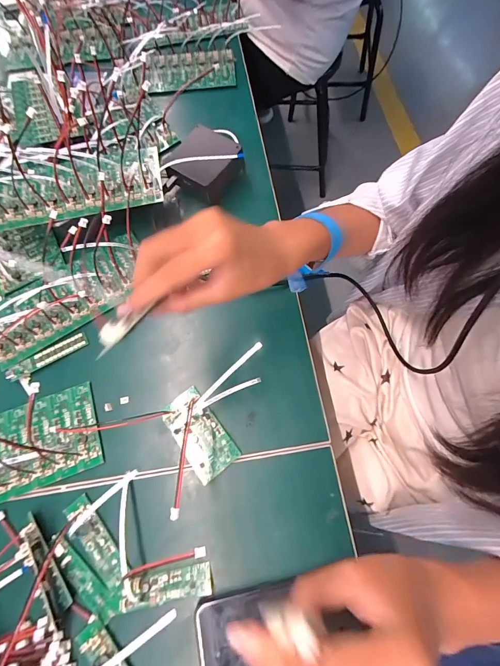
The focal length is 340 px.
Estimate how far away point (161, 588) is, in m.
0.283
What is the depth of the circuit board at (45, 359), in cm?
36.9
